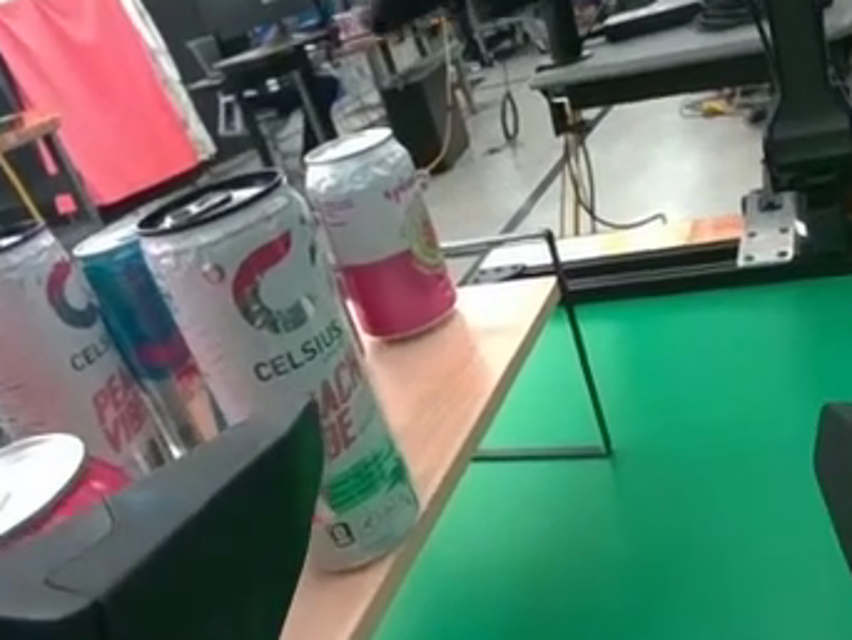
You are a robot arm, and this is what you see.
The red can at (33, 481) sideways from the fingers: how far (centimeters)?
Just about 12.8 cm to the left.

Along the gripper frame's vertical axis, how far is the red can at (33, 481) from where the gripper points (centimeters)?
The up/down offset of the red can at (33, 481) from the tool axis, in the gripper frame, is 5.9 cm down.

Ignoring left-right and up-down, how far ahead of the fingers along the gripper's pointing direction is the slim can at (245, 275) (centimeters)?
Around 16.8 cm to go.

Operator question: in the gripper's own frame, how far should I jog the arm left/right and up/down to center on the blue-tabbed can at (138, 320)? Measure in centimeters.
It's 18.1 cm to the left and 8.6 cm down.

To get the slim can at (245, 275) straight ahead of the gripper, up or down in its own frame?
In the tool frame, pointing straight at the slim can at (245, 275) requires the gripper to move down.

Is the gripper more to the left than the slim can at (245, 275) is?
No.

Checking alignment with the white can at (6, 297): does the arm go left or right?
Hmm, left.

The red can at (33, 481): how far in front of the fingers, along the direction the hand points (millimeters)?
About 78 mm, forward only.

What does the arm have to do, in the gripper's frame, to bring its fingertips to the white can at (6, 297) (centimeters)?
The fingertips will meet the white can at (6, 297) after a gripper-frame move of 20.9 cm to the left, 5.6 cm down and 20.6 cm forward.

